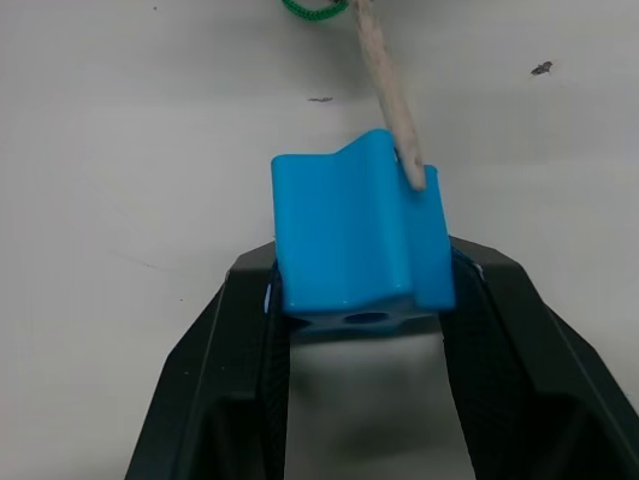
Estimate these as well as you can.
I need to know which is nearer the camera, the spot at pixel <130, 238> or the spot at pixel <508, 347>. Reply in plain English.
=> Of the spot at pixel <508, 347> and the spot at pixel <130, 238>, the one nearer the lens is the spot at pixel <508, 347>.
whats closer to the camera the spot at pixel <522, 132> or the spot at pixel <92, 292>
Reply in plain English.
=> Between the spot at pixel <522, 132> and the spot at pixel <92, 292>, the one more in the foreground is the spot at pixel <92, 292>.
Which of these two is further from the camera: the spot at pixel <297, 47>, the spot at pixel <450, 255>? Reply in plain English.
=> As for the spot at pixel <297, 47> and the spot at pixel <450, 255>, the farther away is the spot at pixel <297, 47>.
distance camera the blue block at pixel <360, 236>
[inches] Reply in plain English.
=> The blue block at pixel <360, 236> has a depth from the camera of 3.0 in.
